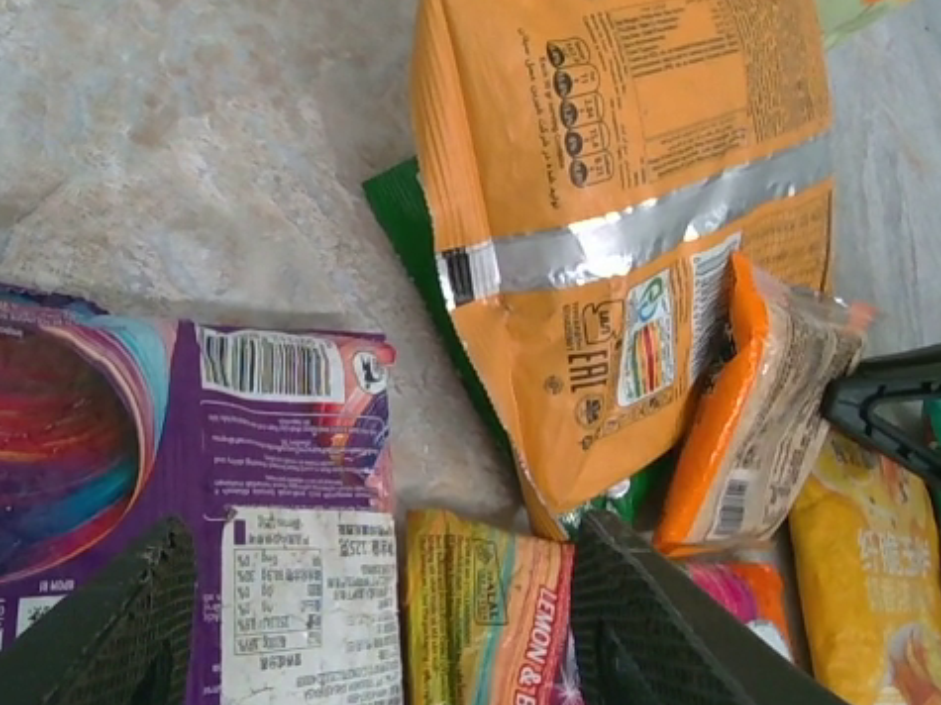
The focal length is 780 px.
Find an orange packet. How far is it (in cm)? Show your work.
Location: (757, 436)
Opposite edges: (730, 545), (801, 289)
Span in pixels = √((801 - 730)² + (545 - 289)²) = 266 px
Real span ≈ 8.9 cm
Depth = focal length · real span / span in pixels = 780 · 8.9 / 266 = 26.1 cm
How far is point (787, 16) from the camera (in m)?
0.247
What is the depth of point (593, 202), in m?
0.206
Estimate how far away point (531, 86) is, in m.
0.198
